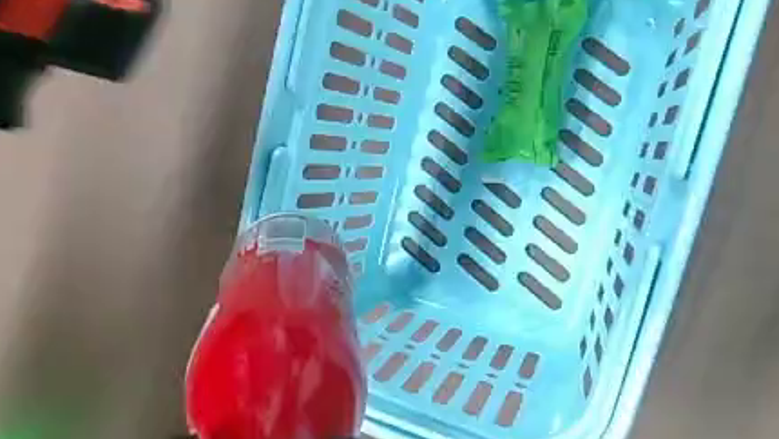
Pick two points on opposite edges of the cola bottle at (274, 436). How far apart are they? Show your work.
Physical size ≈ 3.6 cm
Edge pixels: (194, 435), (351, 437)
Size in pixels = √((351 - 194)² + (437 - 435)²) = 157 px
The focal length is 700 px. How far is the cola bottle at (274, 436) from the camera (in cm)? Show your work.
Depth = focal length × physical size / size in pixels = 700 × 3.6 / 157 = 16.1 cm
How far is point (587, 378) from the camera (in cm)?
40.4
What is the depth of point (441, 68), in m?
0.546
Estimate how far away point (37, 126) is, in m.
0.731
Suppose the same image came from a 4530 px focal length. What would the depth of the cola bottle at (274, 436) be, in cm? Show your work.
Depth = focal length × physical size / size in pixels = 4530 × 3.6 / 157 = 103.9 cm
